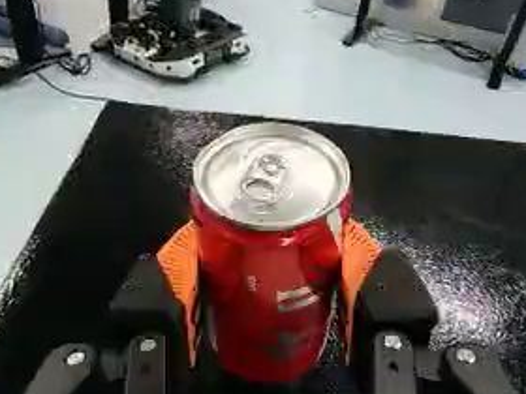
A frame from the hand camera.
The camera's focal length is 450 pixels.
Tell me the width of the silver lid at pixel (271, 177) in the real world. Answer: Approximately 2.3 in
